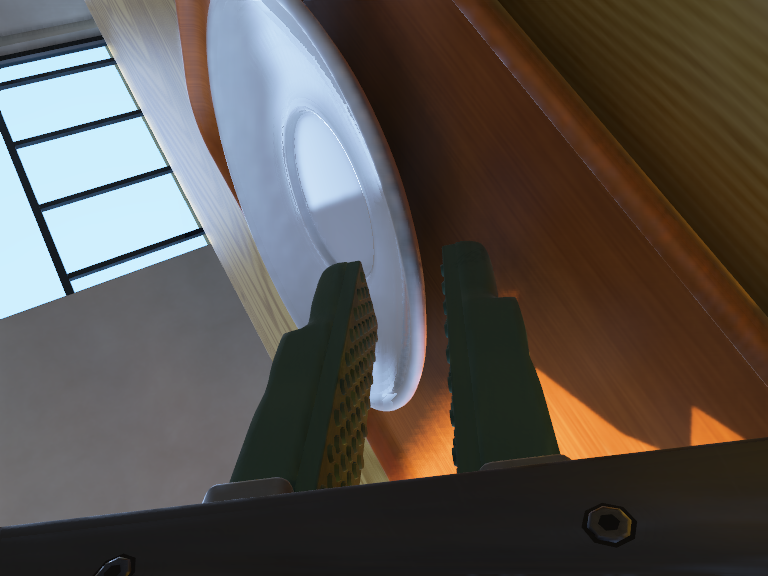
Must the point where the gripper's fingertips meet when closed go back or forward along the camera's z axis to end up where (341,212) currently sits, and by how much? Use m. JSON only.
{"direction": "forward", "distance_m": 0.070}

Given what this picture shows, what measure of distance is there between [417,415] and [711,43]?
0.609ft

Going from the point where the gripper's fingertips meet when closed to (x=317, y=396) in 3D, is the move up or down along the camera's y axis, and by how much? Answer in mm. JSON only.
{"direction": "down", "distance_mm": 19}

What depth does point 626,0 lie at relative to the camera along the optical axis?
0.333 ft

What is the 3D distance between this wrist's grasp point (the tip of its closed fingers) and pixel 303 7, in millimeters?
76

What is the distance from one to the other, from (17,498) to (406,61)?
279.0 cm

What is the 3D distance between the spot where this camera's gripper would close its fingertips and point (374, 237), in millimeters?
50

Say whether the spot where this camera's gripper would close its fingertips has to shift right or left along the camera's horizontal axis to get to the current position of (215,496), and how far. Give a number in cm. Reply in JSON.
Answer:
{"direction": "left", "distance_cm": 2.9}

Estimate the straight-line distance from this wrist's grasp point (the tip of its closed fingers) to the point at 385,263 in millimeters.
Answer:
48

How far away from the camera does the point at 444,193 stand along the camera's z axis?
16.6 cm

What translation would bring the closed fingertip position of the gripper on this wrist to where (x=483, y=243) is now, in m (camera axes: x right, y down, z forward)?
(0.020, -0.011, 0.007)

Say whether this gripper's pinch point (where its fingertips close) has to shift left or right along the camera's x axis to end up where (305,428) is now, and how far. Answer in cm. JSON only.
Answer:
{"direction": "left", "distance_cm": 1.9}

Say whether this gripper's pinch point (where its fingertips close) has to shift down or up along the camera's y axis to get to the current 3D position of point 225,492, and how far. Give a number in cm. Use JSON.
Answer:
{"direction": "down", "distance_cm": 2.9}

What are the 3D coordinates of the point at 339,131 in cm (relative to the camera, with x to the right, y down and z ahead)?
(-1.4, -5.0, 19.2)

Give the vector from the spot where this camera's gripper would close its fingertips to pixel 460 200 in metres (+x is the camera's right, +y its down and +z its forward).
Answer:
(0.014, -0.023, 0.008)

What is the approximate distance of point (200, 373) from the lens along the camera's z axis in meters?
2.740

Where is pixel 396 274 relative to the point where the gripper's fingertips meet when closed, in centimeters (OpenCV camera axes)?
(-0.2, -0.4, 4.1)

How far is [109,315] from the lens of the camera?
9.171ft

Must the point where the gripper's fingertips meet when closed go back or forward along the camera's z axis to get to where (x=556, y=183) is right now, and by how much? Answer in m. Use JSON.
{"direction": "back", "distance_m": 0.026}

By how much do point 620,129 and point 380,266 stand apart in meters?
0.105
